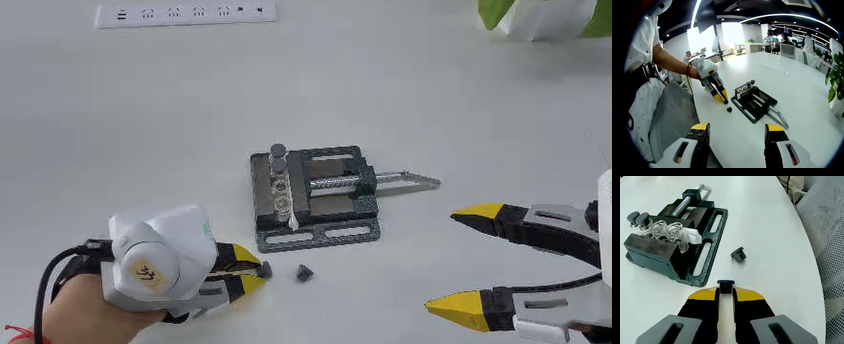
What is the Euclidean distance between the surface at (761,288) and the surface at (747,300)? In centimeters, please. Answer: around 4.9 cm
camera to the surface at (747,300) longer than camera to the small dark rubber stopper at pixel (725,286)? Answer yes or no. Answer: no
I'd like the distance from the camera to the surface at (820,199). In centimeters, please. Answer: around 19.0 cm
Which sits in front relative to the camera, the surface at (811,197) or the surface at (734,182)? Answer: the surface at (811,197)
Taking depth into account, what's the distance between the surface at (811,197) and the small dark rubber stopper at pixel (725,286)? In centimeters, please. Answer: around 27.2 cm
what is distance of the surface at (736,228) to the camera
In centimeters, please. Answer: around 19.5 cm
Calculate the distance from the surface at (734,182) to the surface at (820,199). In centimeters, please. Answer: around 26.8 cm
